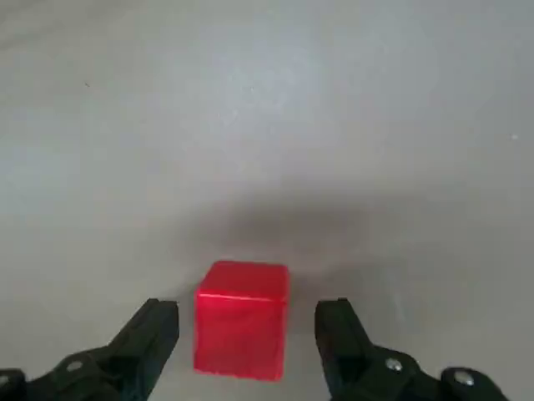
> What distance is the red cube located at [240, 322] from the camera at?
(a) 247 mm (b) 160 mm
b
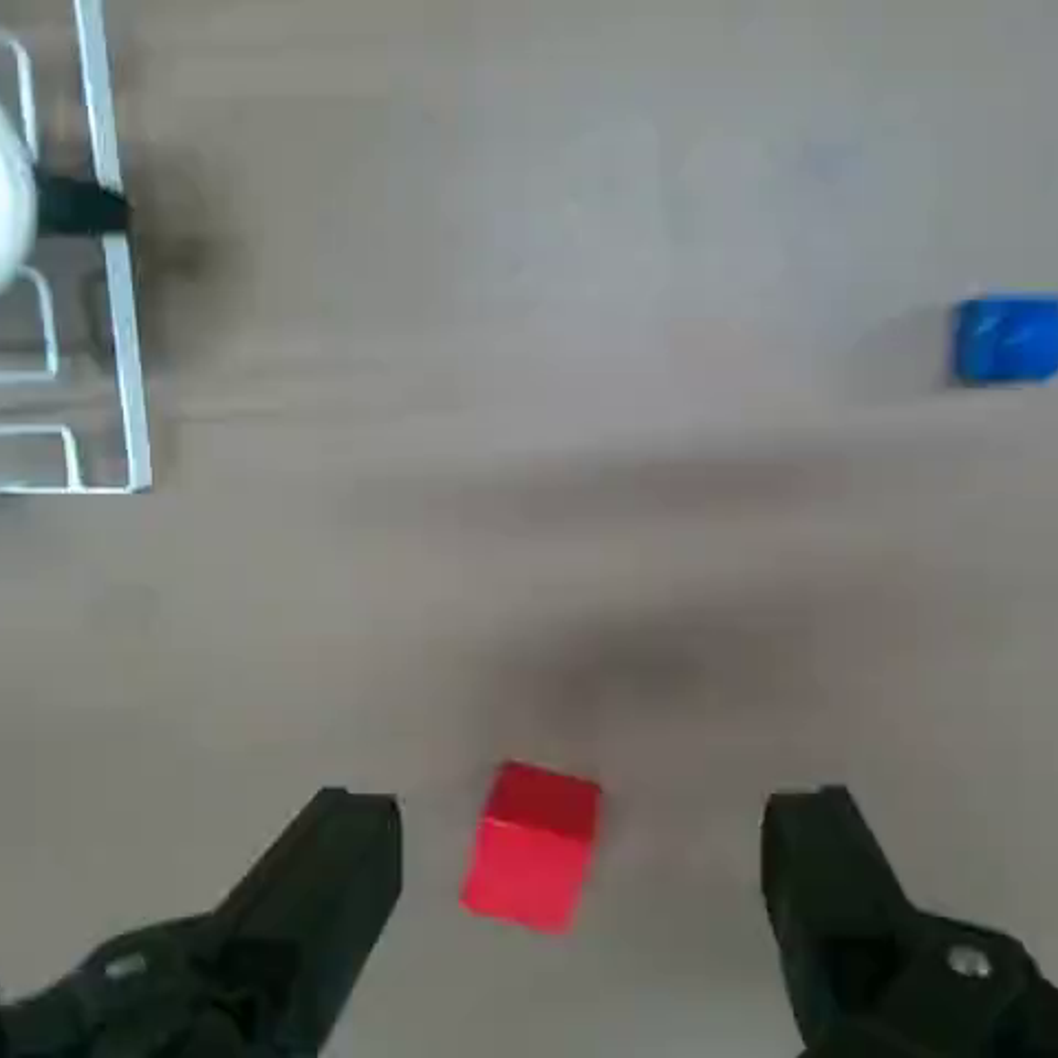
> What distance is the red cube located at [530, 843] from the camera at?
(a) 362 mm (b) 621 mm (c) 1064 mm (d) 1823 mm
a
